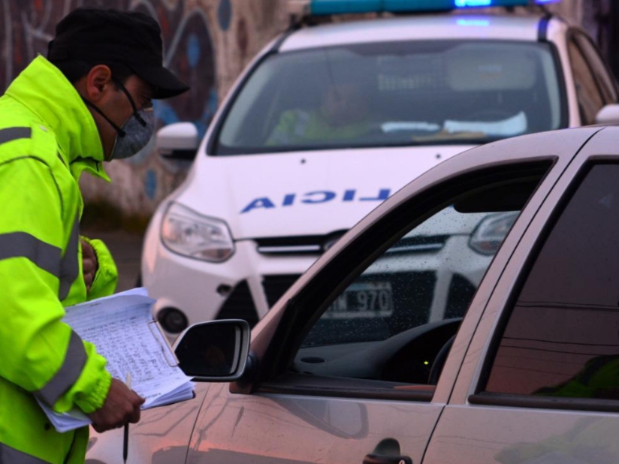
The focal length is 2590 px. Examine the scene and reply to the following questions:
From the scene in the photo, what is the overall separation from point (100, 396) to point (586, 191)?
110cm

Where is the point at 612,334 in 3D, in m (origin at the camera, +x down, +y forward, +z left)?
(0.17, 4.28, -0.50)

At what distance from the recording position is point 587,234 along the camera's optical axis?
4432 millimetres

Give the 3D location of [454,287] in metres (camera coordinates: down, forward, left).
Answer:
(0.13, 5.99, -0.33)

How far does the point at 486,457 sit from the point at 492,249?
1.22 metres

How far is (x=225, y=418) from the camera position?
5.50 m

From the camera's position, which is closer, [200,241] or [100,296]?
[100,296]

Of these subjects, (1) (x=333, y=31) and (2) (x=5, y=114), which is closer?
(2) (x=5, y=114)

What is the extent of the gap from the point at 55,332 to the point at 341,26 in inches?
367

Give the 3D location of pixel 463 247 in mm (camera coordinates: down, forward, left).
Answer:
(35, 5853, -347)

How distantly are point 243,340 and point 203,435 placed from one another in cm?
29

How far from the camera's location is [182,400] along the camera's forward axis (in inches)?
212

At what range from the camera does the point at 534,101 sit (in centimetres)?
1222

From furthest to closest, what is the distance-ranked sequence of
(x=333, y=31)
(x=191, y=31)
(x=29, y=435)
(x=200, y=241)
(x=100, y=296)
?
1. (x=191, y=31)
2. (x=333, y=31)
3. (x=200, y=241)
4. (x=100, y=296)
5. (x=29, y=435)

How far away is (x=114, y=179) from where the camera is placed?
83.1 ft

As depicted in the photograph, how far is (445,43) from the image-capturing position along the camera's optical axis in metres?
13.2

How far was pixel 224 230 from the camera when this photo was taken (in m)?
10.9

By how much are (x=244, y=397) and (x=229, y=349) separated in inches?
4.9

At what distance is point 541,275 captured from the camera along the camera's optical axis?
450 cm

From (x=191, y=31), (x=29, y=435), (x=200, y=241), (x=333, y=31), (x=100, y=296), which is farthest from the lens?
(x=191, y=31)

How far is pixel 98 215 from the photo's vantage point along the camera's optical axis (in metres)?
25.6

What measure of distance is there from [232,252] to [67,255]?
217 inches

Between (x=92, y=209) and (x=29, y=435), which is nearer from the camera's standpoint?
(x=29, y=435)
